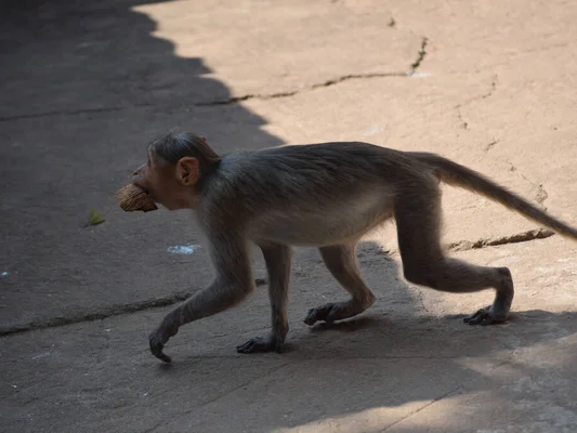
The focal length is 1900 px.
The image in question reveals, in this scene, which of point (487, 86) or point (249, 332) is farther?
point (487, 86)

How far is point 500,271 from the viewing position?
9.66 metres

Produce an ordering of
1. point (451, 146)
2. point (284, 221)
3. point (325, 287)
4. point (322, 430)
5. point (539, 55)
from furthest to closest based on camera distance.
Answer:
point (539, 55), point (451, 146), point (325, 287), point (284, 221), point (322, 430)

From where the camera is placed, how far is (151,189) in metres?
9.75

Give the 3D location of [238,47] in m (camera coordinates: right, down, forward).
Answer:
(-0.55, -1.88, 21.16)

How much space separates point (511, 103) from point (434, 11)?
5.97 metres

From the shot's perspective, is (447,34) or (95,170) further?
(447,34)

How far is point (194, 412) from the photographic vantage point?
8.67m

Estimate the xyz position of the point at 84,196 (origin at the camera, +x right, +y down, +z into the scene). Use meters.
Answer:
(-1.57, -0.15, 14.73)

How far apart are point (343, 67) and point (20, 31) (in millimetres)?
6264

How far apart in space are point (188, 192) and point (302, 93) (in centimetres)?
854

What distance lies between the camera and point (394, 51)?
782 inches

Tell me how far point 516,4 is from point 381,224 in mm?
12588

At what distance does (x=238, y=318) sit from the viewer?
36.1 feet

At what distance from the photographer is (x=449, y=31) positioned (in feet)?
68.5

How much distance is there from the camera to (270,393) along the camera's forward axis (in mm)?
8860

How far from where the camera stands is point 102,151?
1647cm

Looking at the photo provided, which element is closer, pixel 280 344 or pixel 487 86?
pixel 280 344

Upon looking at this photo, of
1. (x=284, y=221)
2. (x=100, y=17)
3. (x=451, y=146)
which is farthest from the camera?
(x=100, y=17)

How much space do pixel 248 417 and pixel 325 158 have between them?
1766 millimetres

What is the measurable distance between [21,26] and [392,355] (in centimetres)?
1603

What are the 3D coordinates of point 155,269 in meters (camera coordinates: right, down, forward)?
(-0.86, 0.34, 12.33)

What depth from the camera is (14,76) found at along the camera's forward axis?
20.7m
